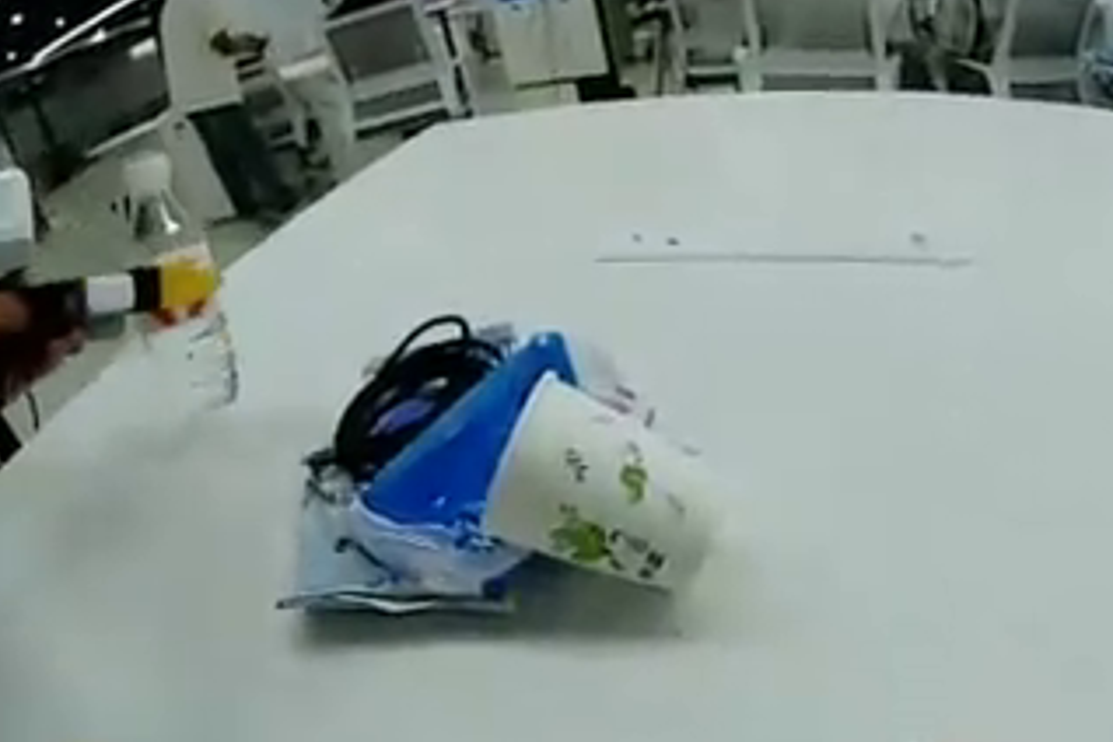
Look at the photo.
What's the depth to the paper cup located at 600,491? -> 0.259 meters
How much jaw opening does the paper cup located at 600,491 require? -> 0.057 meters
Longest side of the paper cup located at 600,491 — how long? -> 0.082 meters
